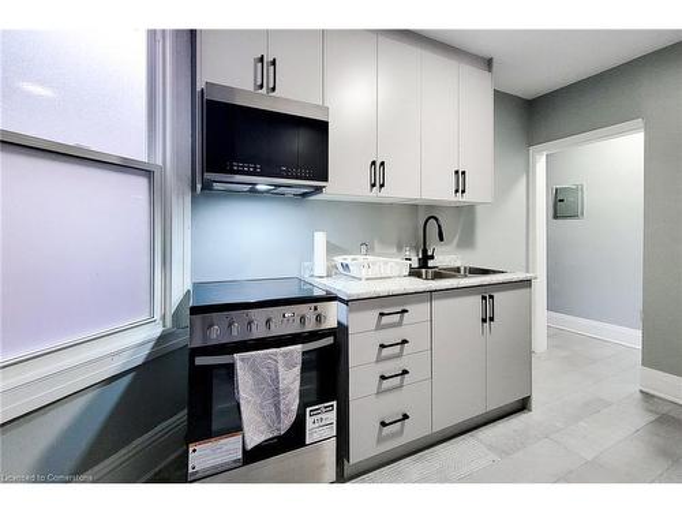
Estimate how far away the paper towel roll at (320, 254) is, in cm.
192.1
